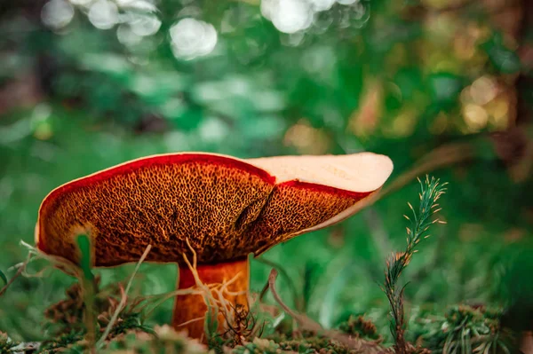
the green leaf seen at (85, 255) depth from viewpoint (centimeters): 13
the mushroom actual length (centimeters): 12
